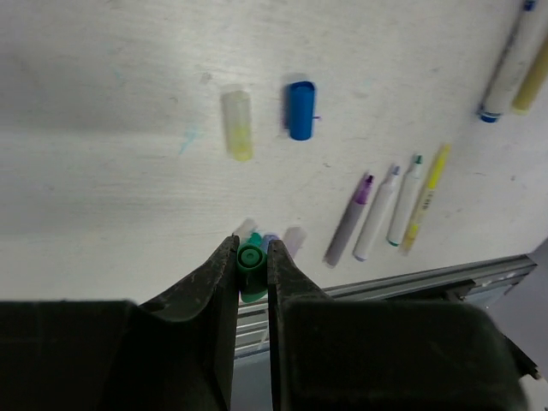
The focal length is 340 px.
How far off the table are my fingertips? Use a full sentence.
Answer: The fingertips are 7.6 cm off the table.
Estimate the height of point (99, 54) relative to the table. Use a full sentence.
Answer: Measured up from the table, point (99, 54) is at 0.0 cm.
